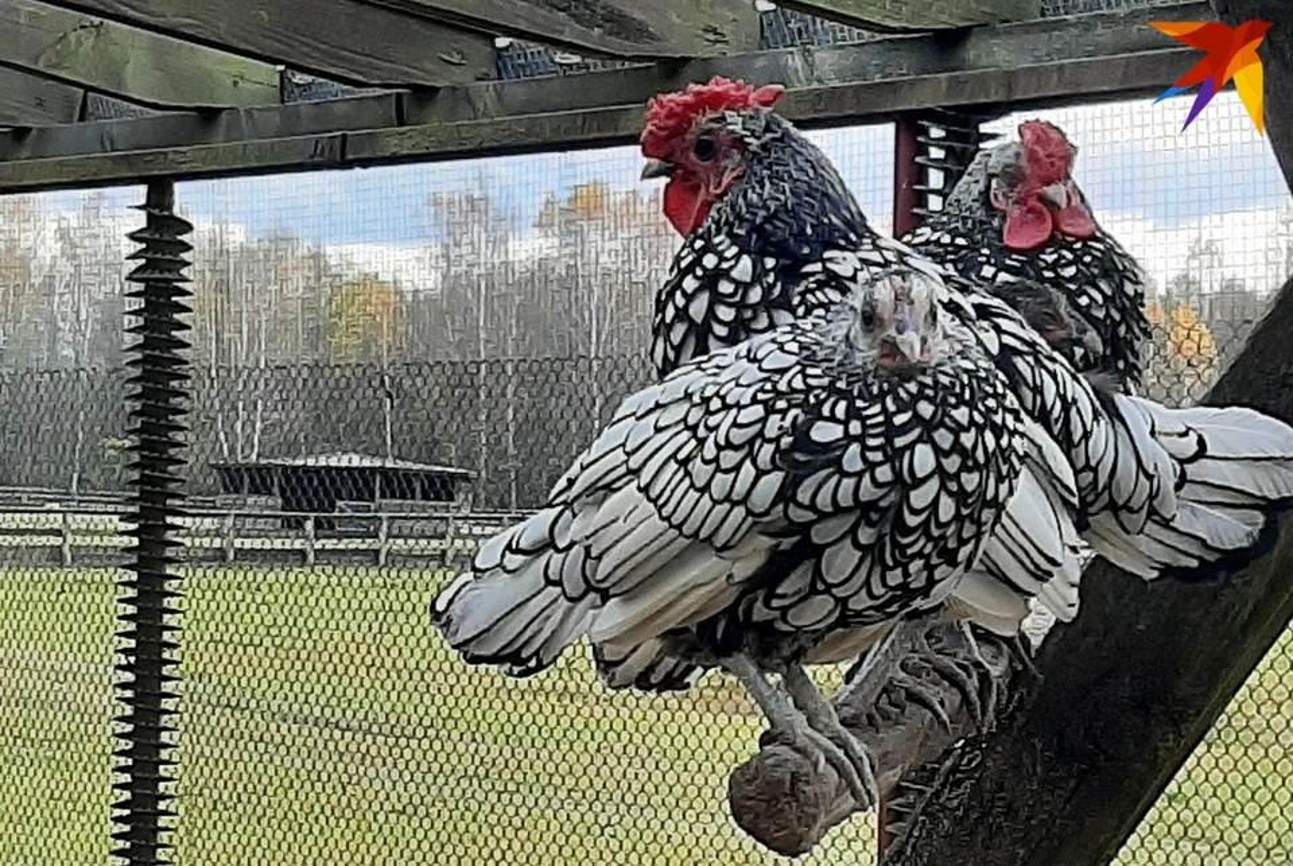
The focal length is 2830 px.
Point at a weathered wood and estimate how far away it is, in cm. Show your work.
Position in the image: (886, 734)
Edges: (744, 828), (1005, 645)
Span in pixels = √((1005 − 744)² + (828 − 645)²) = 319 px
Real span ≈ 14.1 cm
Distance from the camera = focal length × real span / span in pixels = 2830 × 14.1 / 319 = 125.1 cm
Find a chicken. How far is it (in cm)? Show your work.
Position in the image: (783, 511)
Edges: (443, 635), (1025, 419)
Span in pixels = √((1025 − 443)² + (635 − 419)²) = 621 px
Real span ≈ 24.0 cm
Distance from the camera = focal length × real span / span in pixels = 2830 × 24.0 / 621 = 109.4 cm
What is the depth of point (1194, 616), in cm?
123.1
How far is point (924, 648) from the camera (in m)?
1.32
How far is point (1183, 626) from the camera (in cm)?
123.4
